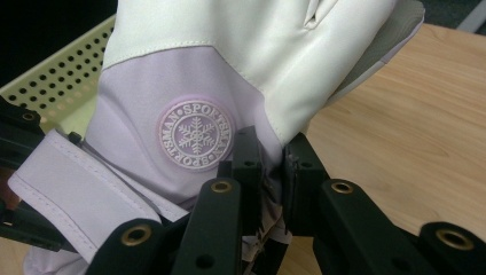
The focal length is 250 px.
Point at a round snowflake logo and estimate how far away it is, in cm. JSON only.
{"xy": [195, 128], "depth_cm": 8.4}
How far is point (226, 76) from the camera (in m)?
0.085
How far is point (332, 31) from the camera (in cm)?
7.8
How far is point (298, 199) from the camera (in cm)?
7.9
